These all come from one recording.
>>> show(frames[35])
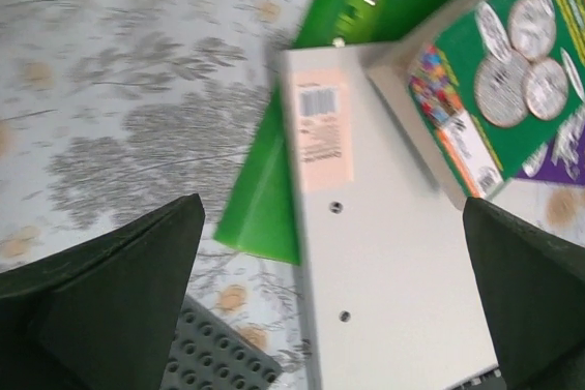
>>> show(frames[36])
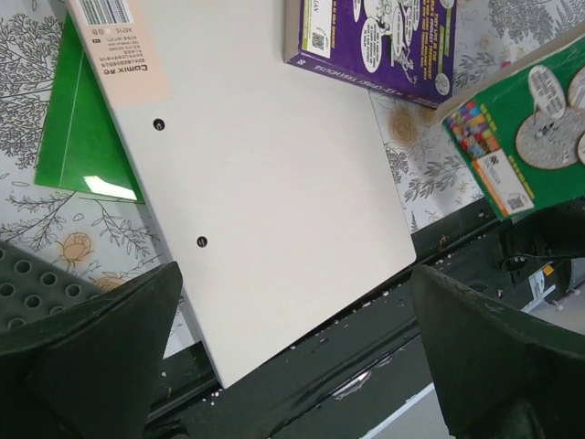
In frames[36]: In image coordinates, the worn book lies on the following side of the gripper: right.
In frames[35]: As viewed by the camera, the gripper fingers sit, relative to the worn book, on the left.
